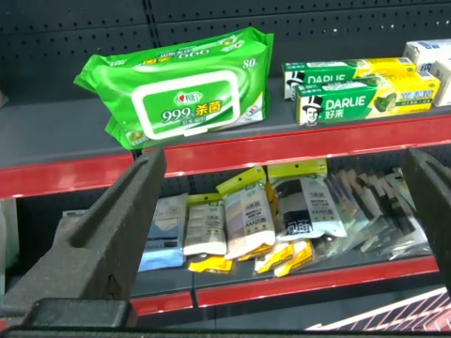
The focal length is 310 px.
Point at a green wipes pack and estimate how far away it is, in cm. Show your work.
Location: (180, 89)
Edge pixels: (105, 104), (267, 74)
Apparent size = √((267 − 105)² + (104 − 74)²) = 165 px
Real size ≈ 18.8 cm
Distance from the camera = focal length × real size ÷ apparent size = 310 × 18.8 ÷ 165 = 35.3 cm
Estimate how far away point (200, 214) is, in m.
0.788
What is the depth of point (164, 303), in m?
0.702
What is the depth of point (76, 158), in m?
0.388
